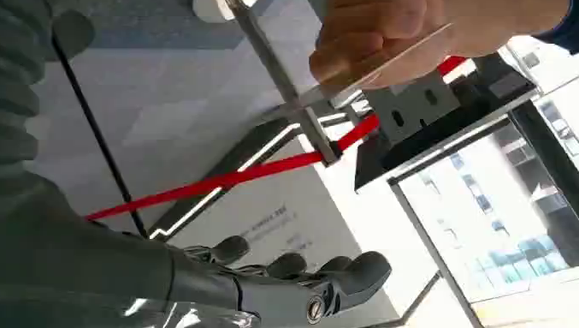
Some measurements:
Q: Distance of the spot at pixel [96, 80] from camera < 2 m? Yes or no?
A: Yes
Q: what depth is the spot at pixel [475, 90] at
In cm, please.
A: Roughly 98.6 cm
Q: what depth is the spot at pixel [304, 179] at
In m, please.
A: Roughly 3.374 m
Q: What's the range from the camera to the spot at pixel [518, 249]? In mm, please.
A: Roughly 3680 mm
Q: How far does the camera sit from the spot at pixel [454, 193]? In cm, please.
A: Roughly 393.1 cm
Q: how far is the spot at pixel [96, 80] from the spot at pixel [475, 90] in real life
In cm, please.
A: Roughly 160.7 cm
